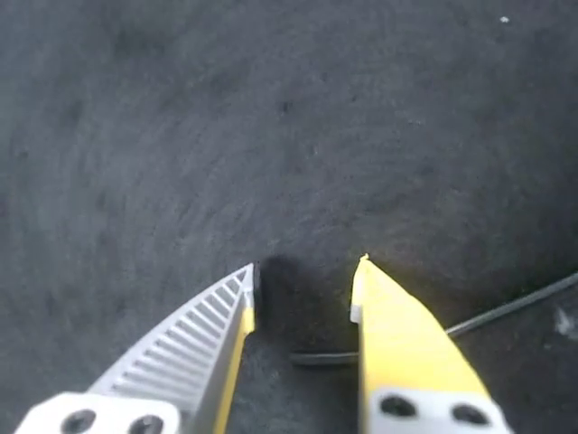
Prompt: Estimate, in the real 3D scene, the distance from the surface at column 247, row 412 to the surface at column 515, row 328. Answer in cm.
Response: Just about 8.4 centimetres.

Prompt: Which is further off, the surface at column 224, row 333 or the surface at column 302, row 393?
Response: It's the surface at column 302, row 393.

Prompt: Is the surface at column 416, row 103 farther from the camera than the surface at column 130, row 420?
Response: Yes.

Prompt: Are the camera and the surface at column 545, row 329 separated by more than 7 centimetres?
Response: Yes.

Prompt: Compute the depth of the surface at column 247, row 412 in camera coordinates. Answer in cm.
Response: About 13.0 centimetres.

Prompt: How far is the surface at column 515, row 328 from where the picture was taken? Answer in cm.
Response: About 12.0 centimetres.

